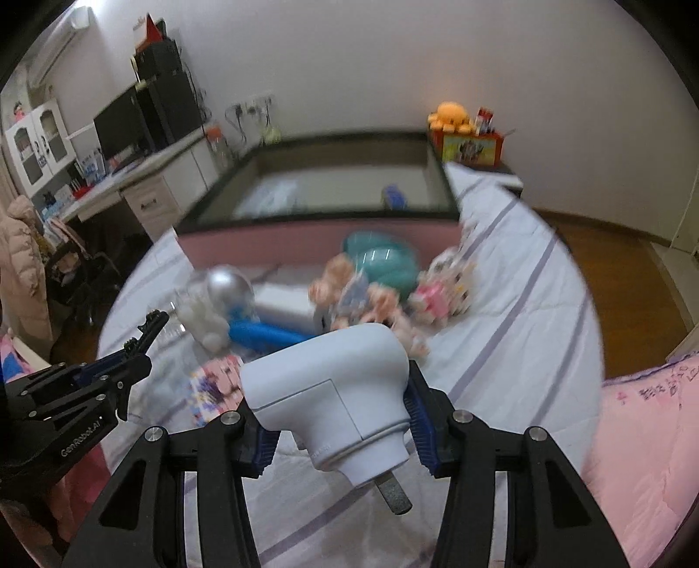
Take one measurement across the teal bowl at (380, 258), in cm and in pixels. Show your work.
Physical size: about 6.1 cm
Opposite edges: (347, 237), (417, 281)
Size in the image = sqrt((417 - 347)^2 + (281 - 237)^2) = 83 px
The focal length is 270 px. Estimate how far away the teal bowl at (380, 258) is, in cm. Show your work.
Distance = focal length * physical size / size in the image = 270 * 6.1 / 83 = 19.8 cm
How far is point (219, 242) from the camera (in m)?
0.241
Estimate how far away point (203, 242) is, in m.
0.243
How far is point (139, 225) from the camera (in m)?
1.764
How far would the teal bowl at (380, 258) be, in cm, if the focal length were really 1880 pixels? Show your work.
Distance = focal length * physical size / size in the image = 1880 * 6.1 / 83 = 138.2 cm
